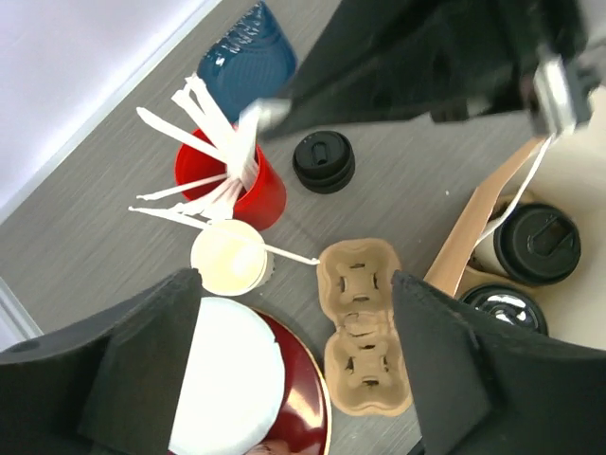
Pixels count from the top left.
How far from the camera would you say the surface at (324, 326) is? No need to be exact.

That's 53 centimeters.

Please determine how far apart the surface at (18, 260) and the surface at (258, 341) are. No need to be exact.

About 45 centimeters apart.

Calculate the distance from the surface at (272, 121) to the surface at (146, 331). No need to be exact.

approx 11 centimeters

